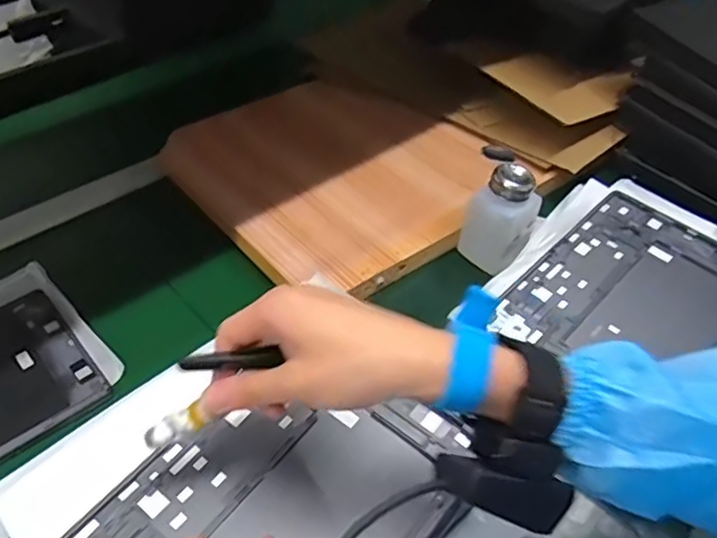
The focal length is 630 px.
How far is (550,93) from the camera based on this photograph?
0.741 metres

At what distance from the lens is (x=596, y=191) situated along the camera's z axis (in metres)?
0.688

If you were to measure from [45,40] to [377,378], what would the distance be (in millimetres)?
951

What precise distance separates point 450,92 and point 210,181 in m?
0.328

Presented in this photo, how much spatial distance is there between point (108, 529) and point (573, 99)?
2.176 feet

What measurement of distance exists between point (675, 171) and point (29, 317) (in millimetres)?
710

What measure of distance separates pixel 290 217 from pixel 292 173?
0.082 meters

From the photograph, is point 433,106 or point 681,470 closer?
point 681,470

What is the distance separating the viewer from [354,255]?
0.630 m

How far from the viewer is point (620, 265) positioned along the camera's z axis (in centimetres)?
60.5

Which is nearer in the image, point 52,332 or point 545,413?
point 545,413

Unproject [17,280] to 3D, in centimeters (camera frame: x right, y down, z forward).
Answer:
(-36.0, 1.2, 63.4)

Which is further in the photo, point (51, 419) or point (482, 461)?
point (51, 419)

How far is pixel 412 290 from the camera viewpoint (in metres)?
0.637

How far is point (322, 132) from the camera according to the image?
2.598 feet

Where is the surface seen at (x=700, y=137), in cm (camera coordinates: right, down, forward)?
(35.6, -13.7, 68.7)

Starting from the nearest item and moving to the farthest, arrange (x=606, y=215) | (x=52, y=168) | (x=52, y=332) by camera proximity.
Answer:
(x=52, y=332), (x=606, y=215), (x=52, y=168)

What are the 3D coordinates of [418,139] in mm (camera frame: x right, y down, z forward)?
(73, -161, 790)

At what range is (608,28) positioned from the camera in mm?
708

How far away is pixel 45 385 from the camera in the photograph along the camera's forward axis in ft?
1.783

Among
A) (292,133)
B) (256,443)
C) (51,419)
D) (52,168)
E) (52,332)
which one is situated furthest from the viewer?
(52,168)

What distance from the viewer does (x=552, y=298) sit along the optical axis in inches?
22.51

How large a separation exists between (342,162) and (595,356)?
0.455m
